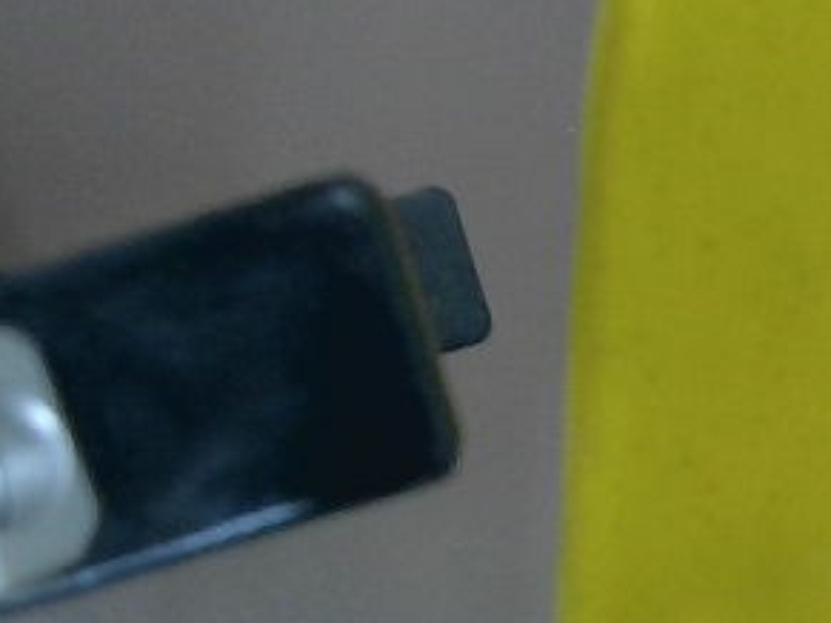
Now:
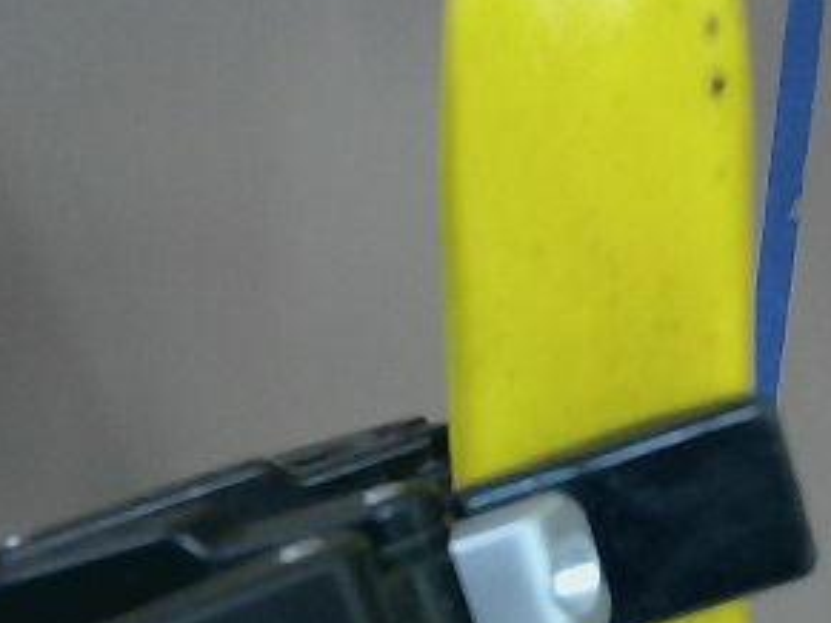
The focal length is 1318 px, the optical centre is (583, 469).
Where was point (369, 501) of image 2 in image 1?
moved
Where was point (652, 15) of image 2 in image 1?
moved
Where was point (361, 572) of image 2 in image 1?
moved
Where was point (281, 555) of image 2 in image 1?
moved
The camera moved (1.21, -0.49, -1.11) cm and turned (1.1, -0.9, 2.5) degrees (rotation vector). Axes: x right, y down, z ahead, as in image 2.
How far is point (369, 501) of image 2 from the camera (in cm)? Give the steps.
In image 1: it moved, so can't triangulate
Estimated depth ≈ 13.0 cm
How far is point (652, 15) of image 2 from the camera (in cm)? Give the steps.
In image 1: it moved, so can't triangulate
Estimated depth ≈ 12.4 cm
